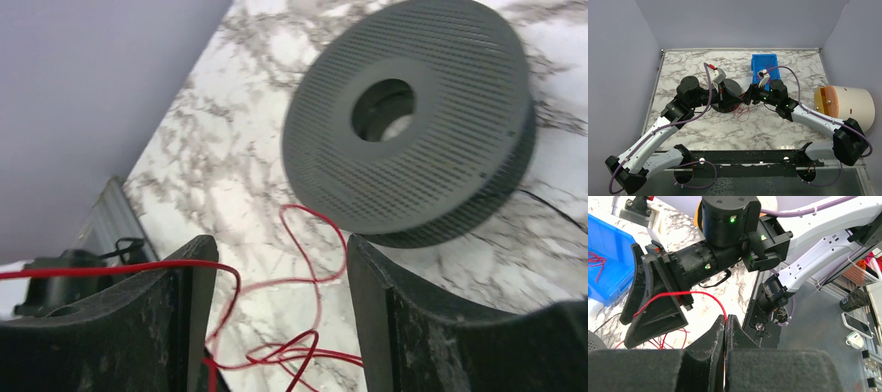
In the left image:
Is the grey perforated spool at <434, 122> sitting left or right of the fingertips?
To reach the grey perforated spool at <434, 122>, the hand has to go right.
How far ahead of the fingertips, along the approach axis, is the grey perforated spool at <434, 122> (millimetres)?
Along the tool axis, the grey perforated spool at <434, 122> sits beyond the tool tip by 120 mm.
